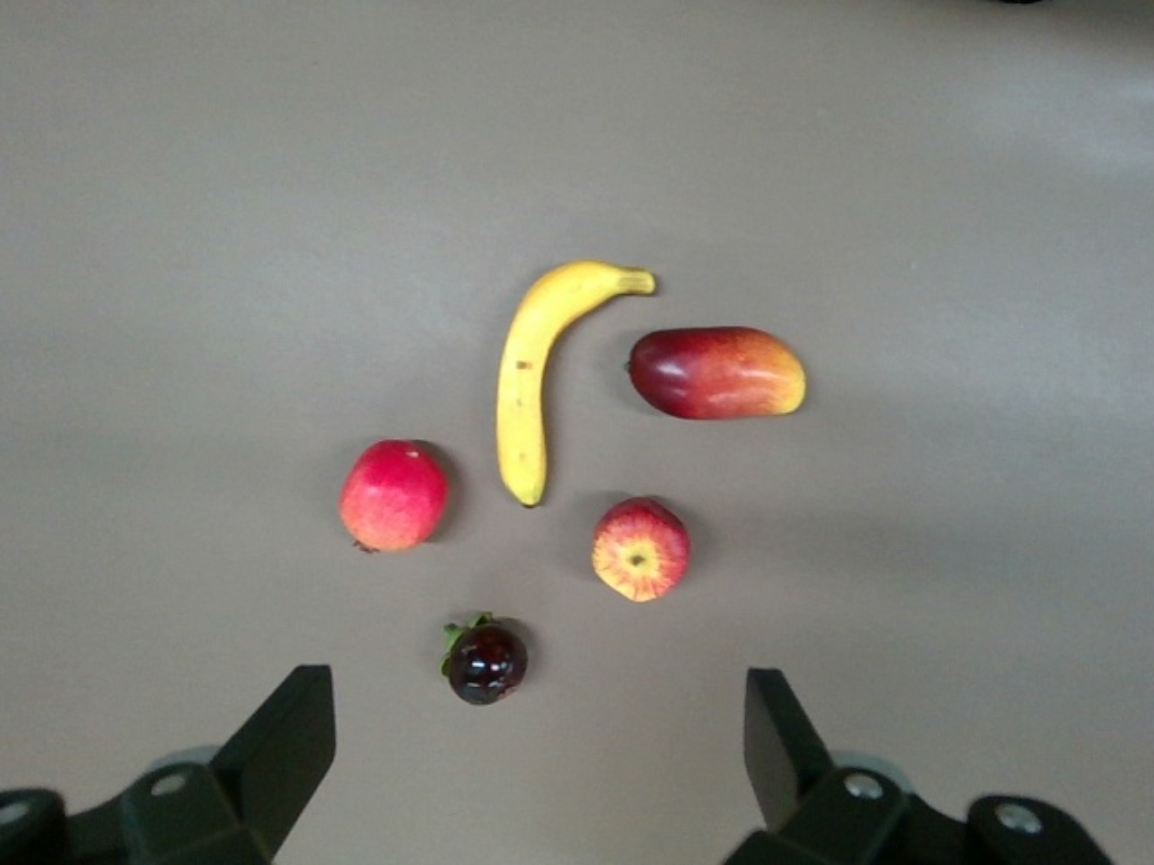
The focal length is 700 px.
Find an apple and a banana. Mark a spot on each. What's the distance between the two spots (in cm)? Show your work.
Apple: pixel (641, 550), depth ≈ 47.8 cm
Banana: pixel (534, 372), depth ≈ 49.6 cm
Offset in the image plane ≈ 14.4 cm
Depth offset = 49.6 - 47.8 = 1.8 cm
Straight-line distance = sqrt(offset in the image plane^2 + depth offset^2) = sqrt(14.4^2 + 1.8^2) = 14.5 cm
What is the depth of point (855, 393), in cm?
51.0
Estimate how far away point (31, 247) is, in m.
0.55
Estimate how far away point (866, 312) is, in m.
0.50
